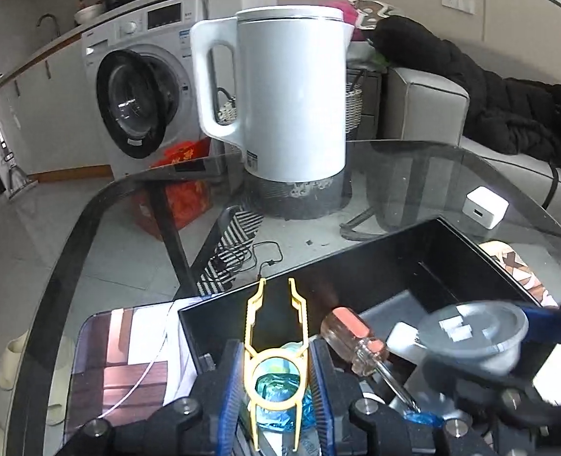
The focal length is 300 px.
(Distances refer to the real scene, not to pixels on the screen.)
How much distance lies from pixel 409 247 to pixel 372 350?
0.074 meters

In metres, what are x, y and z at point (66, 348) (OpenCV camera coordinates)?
(-0.183, 0.095, 0.193)

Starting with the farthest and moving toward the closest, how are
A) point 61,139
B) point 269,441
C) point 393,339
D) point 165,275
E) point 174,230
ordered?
point 61,139, point 174,230, point 165,275, point 393,339, point 269,441

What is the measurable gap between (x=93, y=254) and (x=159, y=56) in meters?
0.983

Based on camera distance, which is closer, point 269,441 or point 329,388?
point 329,388

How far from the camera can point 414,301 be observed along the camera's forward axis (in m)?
0.206

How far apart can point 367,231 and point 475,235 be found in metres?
0.132

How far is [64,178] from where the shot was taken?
159.0cm

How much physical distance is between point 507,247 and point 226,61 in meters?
1.047

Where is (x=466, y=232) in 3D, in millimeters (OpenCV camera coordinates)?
(210, -2, 294)

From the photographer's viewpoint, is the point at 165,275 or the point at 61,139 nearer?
the point at 165,275

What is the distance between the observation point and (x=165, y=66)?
0.982m

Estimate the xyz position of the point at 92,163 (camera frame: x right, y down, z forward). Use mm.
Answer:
(-1085, -415, 1484)

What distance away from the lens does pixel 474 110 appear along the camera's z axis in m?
0.748

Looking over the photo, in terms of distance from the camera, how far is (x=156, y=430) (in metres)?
0.060

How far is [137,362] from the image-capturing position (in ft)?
0.595

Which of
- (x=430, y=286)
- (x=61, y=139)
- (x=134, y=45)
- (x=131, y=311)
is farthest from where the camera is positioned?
(x=61, y=139)

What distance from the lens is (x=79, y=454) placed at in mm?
46

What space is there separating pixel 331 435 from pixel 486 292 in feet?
0.481

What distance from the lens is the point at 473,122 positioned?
29.95 inches

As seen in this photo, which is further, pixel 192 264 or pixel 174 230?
pixel 174 230

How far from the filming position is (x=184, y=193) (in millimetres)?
385
